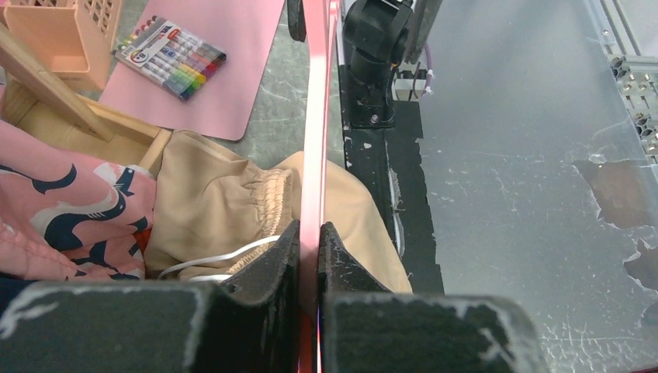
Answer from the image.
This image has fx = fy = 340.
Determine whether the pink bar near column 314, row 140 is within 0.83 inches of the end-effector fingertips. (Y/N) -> N
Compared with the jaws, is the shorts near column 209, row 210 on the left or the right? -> left
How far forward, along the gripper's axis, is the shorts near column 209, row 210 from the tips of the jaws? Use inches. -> 5.8 inches
